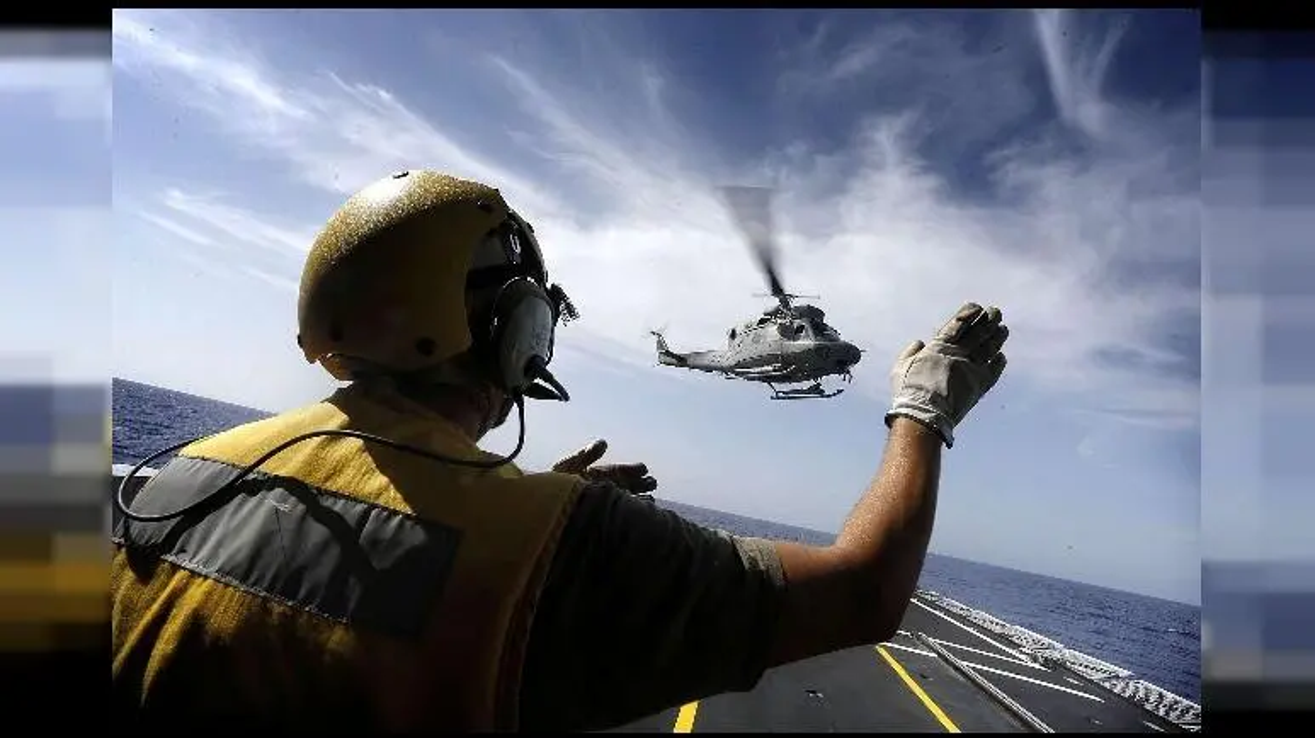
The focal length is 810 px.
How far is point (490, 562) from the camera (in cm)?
66.1
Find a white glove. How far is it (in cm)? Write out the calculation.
Position in the image: (950, 371)
Edge pixels: (888, 425), (999, 308)
Span in the image = sqrt((999 - 888)^2 + (425 - 308)^2) = 161 px
Real span ≈ 18.1 cm
Distance from the camera = focal length * real span / span in the image = 810 * 18.1 / 161 = 91.1 cm
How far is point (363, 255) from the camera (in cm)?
81.4
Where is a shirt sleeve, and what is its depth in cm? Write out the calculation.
Position in the image: (643, 616)
Edge pixels: (521, 687), (773, 548)
Span in the image = sqrt((773 - 521)^2 + (687 - 548)^2) = 288 px
Real span ≈ 24.5 cm
Distance from the camera = focal length * real span / span in the image = 810 * 24.5 / 288 = 68.9 cm
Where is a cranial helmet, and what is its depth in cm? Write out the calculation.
Position in the image: (427, 283)
Edge pixels: (301, 276), (563, 293)
Span in the image = sqrt((563 - 301)^2 + (293 - 276)^2) = 263 px
Real span ≈ 27.1 cm
Distance from the camera = focal length * real span / span in the image = 810 * 27.1 / 263 = 83.5 cm
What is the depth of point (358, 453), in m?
0.74
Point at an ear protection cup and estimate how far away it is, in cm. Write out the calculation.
Position in the image: (519, 332)
Edge pixels: (509, 391), (528, 278)
Span in the image = sqrt((528 - 509)^2 + (391 - 278)^2) = 115 px
Real span ≈ 13.1 cm
Distance from the camera = focal length * real span / span in the image = 810 * 13.1 / 115 = 92.3 cm
